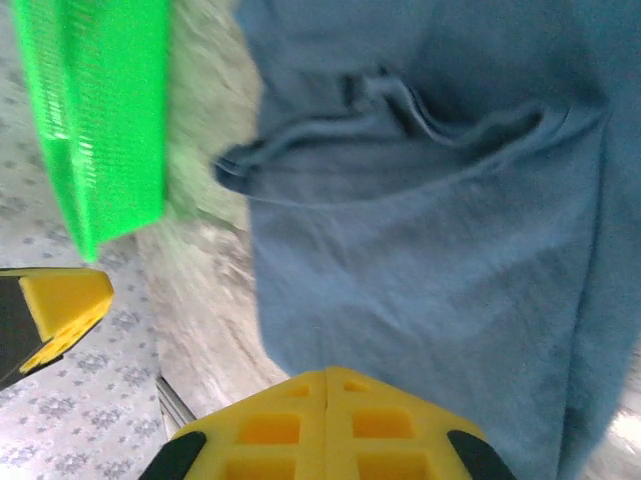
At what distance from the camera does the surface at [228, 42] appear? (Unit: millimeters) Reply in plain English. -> It's 297mm away.
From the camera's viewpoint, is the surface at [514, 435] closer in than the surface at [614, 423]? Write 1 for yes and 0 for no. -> 0
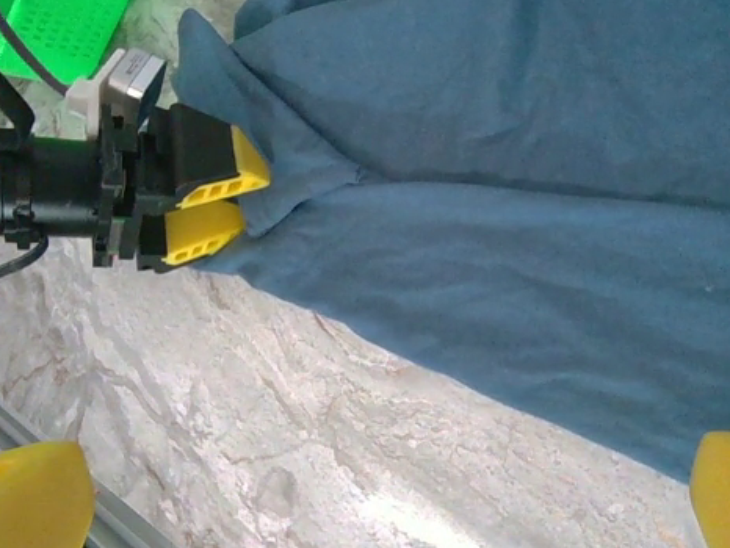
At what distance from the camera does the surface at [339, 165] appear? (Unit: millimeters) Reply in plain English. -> It's 370mm away.
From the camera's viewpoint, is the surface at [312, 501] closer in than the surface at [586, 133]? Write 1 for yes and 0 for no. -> 0
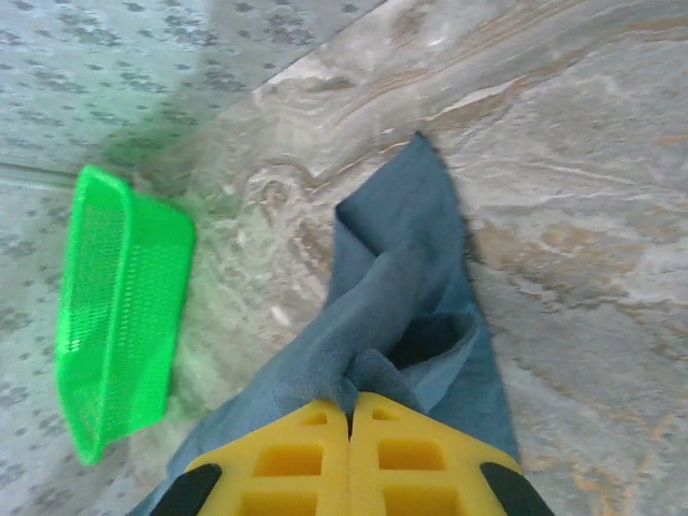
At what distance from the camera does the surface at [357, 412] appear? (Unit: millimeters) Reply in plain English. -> It's 82mm away.
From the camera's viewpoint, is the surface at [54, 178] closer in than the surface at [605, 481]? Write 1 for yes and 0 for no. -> 0
